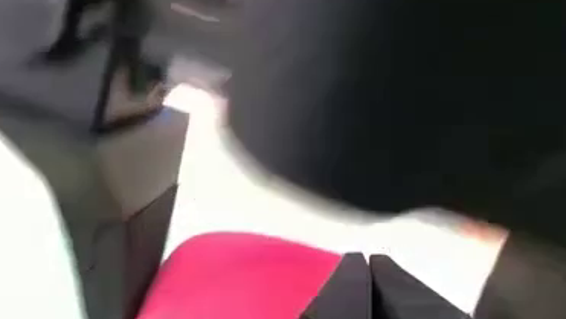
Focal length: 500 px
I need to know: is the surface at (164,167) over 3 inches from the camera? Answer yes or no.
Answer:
yes
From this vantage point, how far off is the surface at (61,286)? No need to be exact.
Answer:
approximately 22 centimetres
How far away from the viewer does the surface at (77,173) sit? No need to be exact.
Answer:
approximately 9 centimetres
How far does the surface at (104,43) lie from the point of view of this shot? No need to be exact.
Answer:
approximately 9 centimetres
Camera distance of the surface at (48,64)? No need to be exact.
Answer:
approximately 8 centimetres
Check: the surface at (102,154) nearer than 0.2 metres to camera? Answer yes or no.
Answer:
yes
